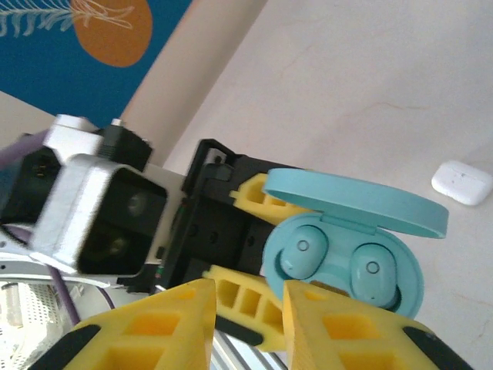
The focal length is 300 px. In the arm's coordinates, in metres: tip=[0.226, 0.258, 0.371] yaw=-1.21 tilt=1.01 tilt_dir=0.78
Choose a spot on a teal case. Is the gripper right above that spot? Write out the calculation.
Teal case: pixel (331, 231)
Going straight down, the gripper lands at: (409, 312)
Error right in the image ~ 0.019 m, after correcting for the viewing angle (in raw pixels, the point is left of the landing spot)
Error up in the image ~ 0.024 m
Image right, in the arm's axes = (cos(yaw), sin(yaw)) = (cos(-1.21), sin(-1.21)) = (0.353, -0.936)
Image up, in the arm's axes = (-sin(yaw), cos(yaw)) = (0.936, 0.353)
Move = error right * image right + error up * image up = 0.019 * (0.353, -0.936) + 0.024 * (0.936, 0.353) = (0.029, -0.009) m
Goal = tip + move = (0.226, 0.258) + (0.029, -0.009) = (0.255, 0.249) m
Distance to move = sqrt(0.029**2 + (-0.009)**2) = 0.030 m
Lined up (within 0.02 m)? 0.030 >= 0.02, so no
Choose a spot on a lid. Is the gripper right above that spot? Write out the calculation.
Lid: pixel (372, 204)
Going straight down, the gripper lands at: (409, 312)
Error right in the image ~ 0.040 m, after correcting for the viewing angle (in raw pixels, the point is left of the landing spot)
Error up in the image ~ 0.022 m
Image right, in the arm's axes = (cos(yaw), sin(yaw)) = (cos(-1.21), sin(-1.21)) = (0.353, -0.936)
Image up, in the arm's axes = (-sin(yaw), cos(yaw)) = (0.936, 0.353)
Move = error right * image right + error up * image up = 0.040 * (0.353, -0.936) + 0.022 * (0.936, 0.353) = (0.035, -0.030) m
Goal = tip + move = (0.226, 0.258) + (0.035, -0.030) = (0.261, 0.228) m
Distance to move = sqrt(0.035**2 + (-0.030)**2) = 0.046 m
Lined up (within 0.02 m)? 0.046 >= 0.02, so no
